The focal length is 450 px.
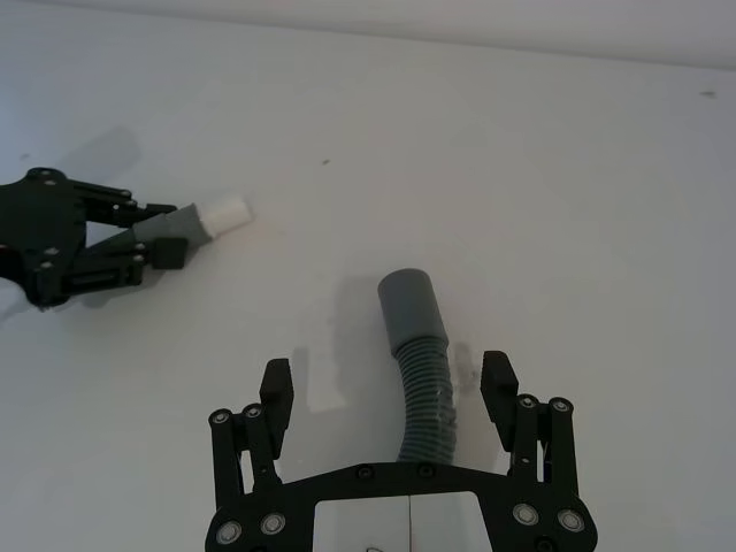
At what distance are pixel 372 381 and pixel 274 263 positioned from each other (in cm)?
9.2

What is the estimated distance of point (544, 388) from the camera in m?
0.222

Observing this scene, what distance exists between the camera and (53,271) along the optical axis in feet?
0.652

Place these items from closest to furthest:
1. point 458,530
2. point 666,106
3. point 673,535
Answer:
point 458,530
point 673,535
point 666,106

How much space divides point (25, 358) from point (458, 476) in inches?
9.45

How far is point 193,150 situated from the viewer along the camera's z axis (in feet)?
1.124

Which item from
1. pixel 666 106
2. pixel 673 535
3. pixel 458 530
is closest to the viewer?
pixel 458 530

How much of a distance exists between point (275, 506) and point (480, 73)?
36.3 cm

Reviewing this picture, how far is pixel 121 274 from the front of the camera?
224 mm

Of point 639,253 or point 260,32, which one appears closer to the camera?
point 639,253

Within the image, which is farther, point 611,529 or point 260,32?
point 260,32

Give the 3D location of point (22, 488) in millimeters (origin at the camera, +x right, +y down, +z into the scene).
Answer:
(-155, 94, 199)

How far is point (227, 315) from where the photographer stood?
0.799 ft

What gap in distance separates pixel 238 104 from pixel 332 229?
167 millimetres

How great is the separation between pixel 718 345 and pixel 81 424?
32.3cm

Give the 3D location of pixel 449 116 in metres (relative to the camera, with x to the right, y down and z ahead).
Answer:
(0.061, -0.123, 0.346)

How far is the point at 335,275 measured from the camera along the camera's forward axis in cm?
26.1

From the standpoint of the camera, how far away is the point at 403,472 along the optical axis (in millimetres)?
114

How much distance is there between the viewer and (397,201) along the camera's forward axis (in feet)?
0.973

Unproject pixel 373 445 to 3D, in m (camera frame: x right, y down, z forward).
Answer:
(0.001, 0.077, 0.205)

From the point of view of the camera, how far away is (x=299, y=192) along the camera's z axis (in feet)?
0.990

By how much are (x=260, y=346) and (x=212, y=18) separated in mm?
374
